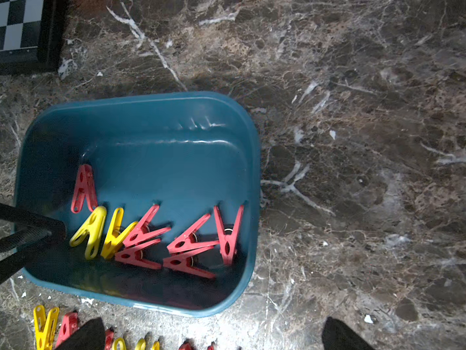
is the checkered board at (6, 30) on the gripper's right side no
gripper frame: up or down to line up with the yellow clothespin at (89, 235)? down
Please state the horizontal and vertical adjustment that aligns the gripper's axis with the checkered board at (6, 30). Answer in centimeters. 28 to the left; 15 up
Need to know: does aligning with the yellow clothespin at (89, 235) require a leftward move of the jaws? yes
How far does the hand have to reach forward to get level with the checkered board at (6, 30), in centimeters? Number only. 30
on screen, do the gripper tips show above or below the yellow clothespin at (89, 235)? below
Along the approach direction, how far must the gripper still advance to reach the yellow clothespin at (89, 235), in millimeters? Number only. 151
